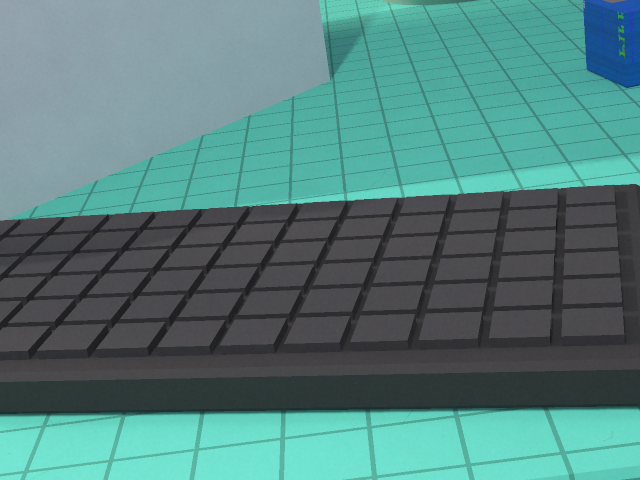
**Camera distance of the keyboard located at column 327, row 305?**
33.7 cm

**From point column 67, row 10, how far is the keyboard located at column 327, row 305?**
24.5 cm

**Would you say point column 422, row 441 sits under 10 cm away from the camera?**
No

**Is point column 67, row 10 more than 20 cm from where the picture was taken?**
Yes

**Checking: how far is point column 327, row 387 from my camera right now?**
30.9 cm

**Which has more distance from the camera: point column 551, row 198 or point column 214, row 123?**
Point column 214, row 123

